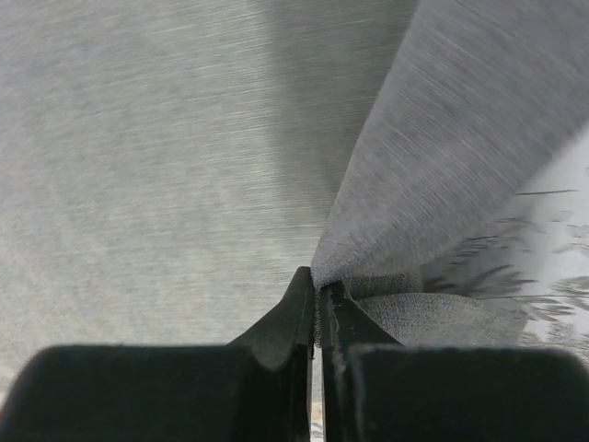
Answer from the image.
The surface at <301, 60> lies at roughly 14.5 cm from the camera.
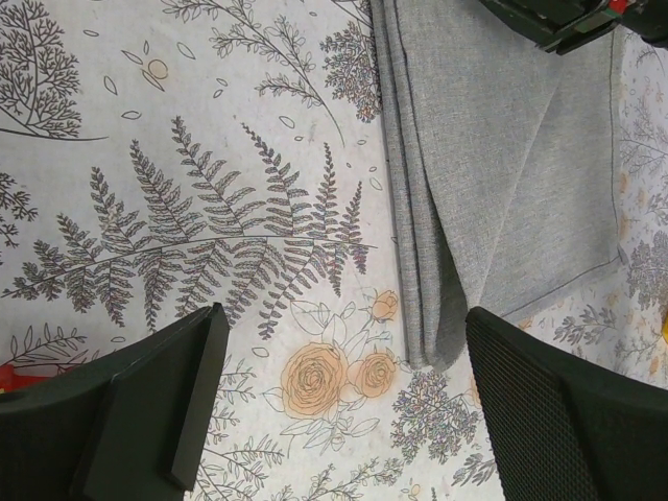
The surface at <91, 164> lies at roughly 16.9 cm from the camera.
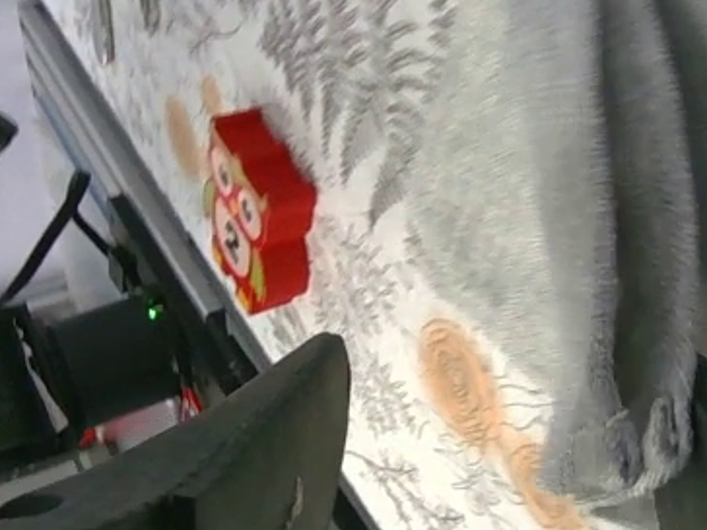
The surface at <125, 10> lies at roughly 42.4 cm from the camera.
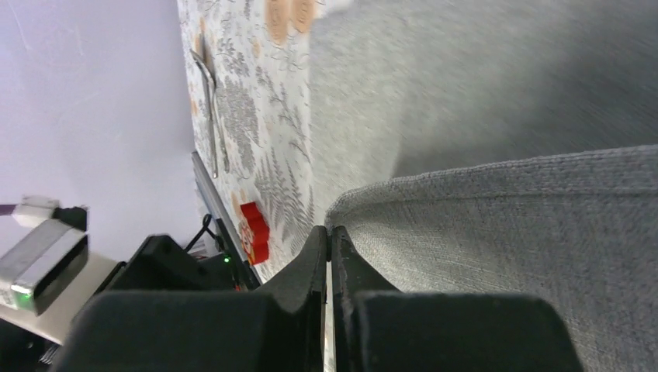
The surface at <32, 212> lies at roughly 18.9 cm from the camera.
